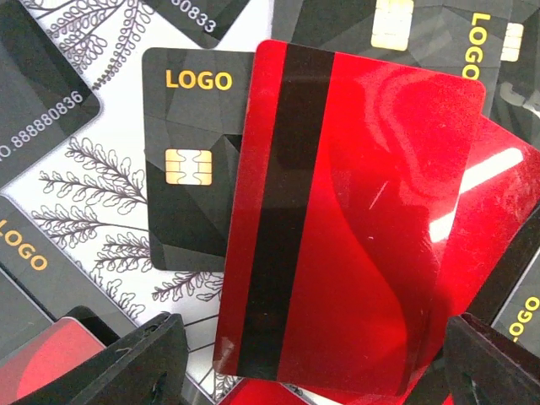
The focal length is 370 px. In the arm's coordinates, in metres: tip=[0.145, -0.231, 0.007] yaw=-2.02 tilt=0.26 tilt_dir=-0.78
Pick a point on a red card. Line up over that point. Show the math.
Red card: pixel (362, 124)
Going straight down, the gripper lands at: (317, 331)
Gap right in the image ≈ 0.011 m
Gap up in the image ≈ 0.052 m
Image right, in the arm's axes = (cos(yaw), sin(yaw)) = (cos(-2.02), sin(-2.02)) = (-0.434, -0.901)
Image up, in the arm's axes = (-sin(yaw), cos(yaw)) = (0.901, -0.434)
Move = gap right × image right + gap up × image up = 0.011 × (-0.434, -0.901) + 0.052 × (0.901, -0.434) = (0.042, -0.032) m
Target = tip + move = (0.145, -0.231) + (0.042, -0.032) = (0.187, -0.263) m
Length of the move = √(0.042² + (-0.032)²) = 0.053 m
Lined up to begin with (within 0.02 m)? 0.053 ≥ 0.02, so no
